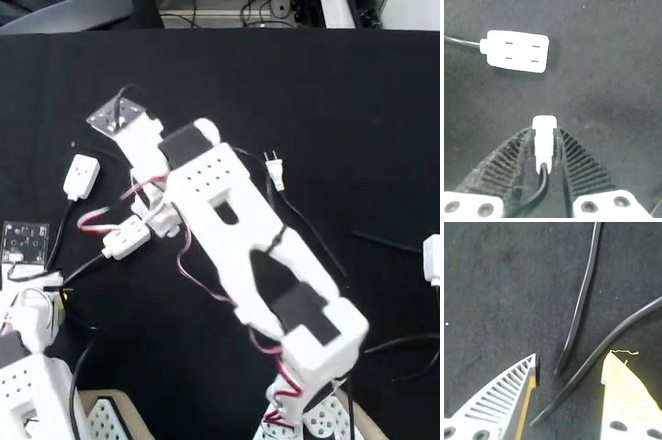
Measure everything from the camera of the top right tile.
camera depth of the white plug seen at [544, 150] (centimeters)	12.3
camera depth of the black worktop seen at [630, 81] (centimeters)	19.2
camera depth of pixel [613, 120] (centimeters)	20.5
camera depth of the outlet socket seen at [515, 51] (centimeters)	17.4
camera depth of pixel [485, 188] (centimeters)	8.2
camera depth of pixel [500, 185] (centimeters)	8.4
